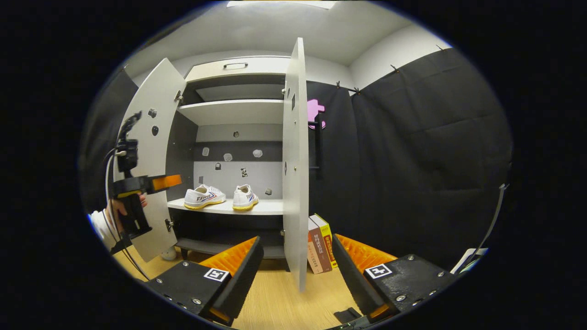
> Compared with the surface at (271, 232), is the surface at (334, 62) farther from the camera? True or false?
true
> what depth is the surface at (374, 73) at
around 122 cm
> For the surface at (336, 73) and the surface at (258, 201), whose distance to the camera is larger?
the surface at (336, 73)
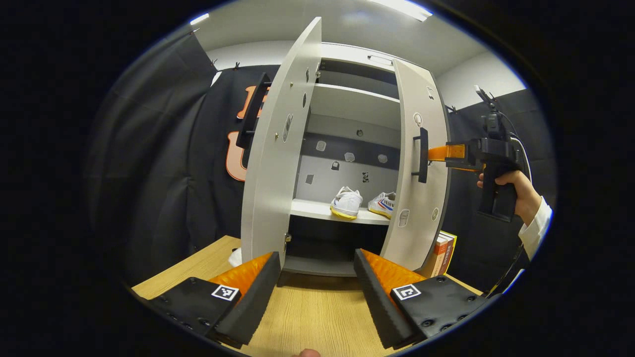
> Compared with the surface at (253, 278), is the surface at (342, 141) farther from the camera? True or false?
true
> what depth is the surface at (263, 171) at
around 18 cm
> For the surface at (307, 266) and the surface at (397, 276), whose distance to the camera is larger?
the surface at (307, 266)
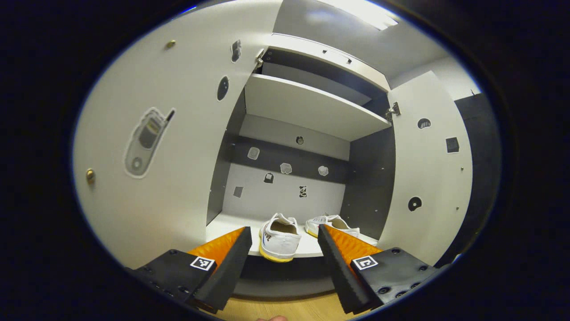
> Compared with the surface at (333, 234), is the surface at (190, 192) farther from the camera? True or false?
true
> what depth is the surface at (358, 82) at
around 41 cm
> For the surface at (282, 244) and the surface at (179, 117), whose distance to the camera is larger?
the surface at (282, 244)
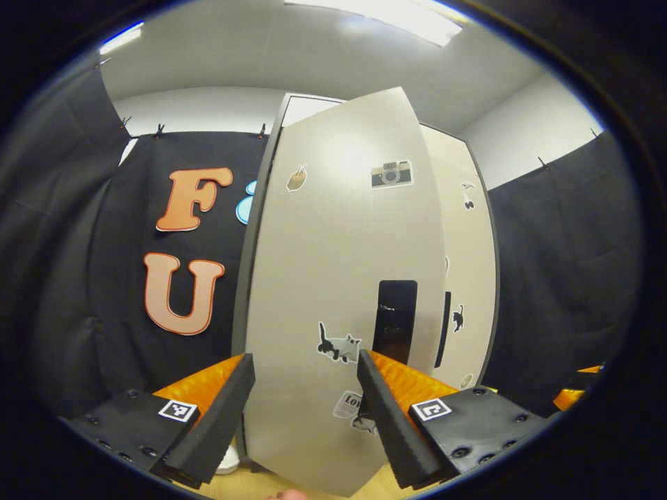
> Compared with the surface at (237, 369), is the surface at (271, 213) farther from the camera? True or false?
true
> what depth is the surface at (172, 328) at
around 59 cm
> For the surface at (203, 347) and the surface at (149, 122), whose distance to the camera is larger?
the surface at (149, 122)
